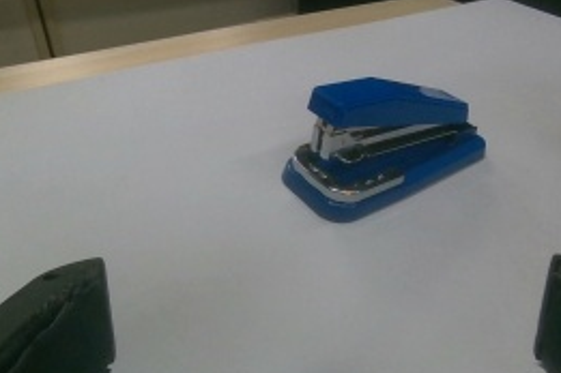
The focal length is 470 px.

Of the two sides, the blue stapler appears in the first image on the right.
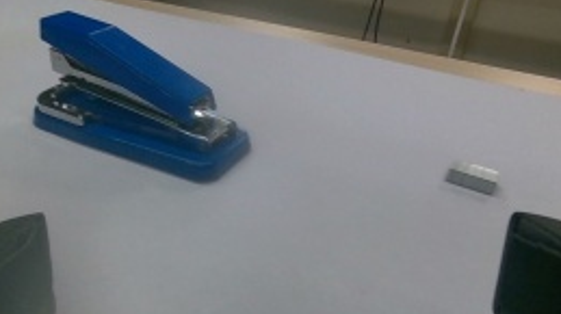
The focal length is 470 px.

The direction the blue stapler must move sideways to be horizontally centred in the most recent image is right.
